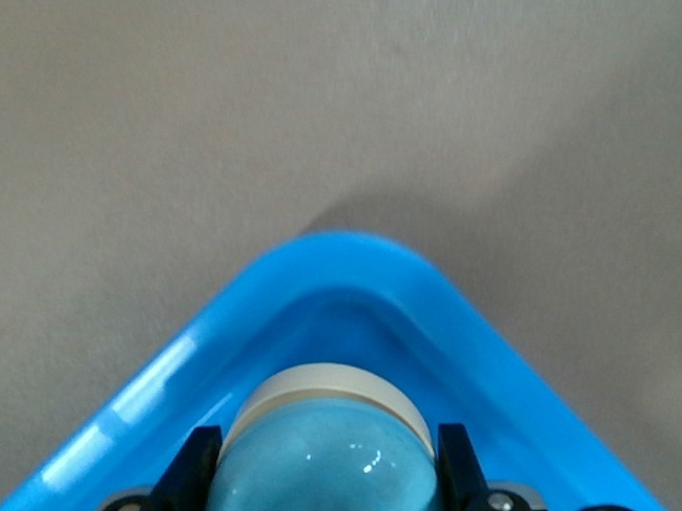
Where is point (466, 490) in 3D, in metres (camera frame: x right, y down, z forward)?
(0.027, 0.051, 0.119)

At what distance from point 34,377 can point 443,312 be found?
0.444 feet

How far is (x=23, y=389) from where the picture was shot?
18.4 centimetres

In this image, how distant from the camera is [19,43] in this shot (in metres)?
0.168

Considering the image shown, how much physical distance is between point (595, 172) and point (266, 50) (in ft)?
0.352

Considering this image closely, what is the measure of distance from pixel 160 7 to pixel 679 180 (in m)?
0.167

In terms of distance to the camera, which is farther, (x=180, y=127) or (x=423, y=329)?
(x=180, y=127)

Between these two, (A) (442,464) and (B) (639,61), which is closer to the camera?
(A) (442,464)

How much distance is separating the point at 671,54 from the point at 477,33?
0.194ft

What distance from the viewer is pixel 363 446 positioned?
12.6 centimetres

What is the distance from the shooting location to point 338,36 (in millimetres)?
164

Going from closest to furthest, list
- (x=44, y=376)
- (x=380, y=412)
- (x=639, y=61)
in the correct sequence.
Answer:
(x=380, y=412), (x=639, y=61), (x=44, y=376)

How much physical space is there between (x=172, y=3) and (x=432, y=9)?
0.077 metres

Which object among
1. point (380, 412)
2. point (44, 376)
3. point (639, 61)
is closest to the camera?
point (380, 412)

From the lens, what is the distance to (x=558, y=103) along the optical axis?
16.4 cm

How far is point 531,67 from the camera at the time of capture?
6.39 inches

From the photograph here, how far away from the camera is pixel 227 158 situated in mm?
170

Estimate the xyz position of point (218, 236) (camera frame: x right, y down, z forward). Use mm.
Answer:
(-38, -6, 174)

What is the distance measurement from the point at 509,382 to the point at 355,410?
0.042 meters

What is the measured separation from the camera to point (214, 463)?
0.490ft

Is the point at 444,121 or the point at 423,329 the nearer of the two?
the point at 423,329

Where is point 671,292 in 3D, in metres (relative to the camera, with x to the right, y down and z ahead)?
(0.105, 0.012, 0.171)

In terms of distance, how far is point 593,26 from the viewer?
6.29 inches
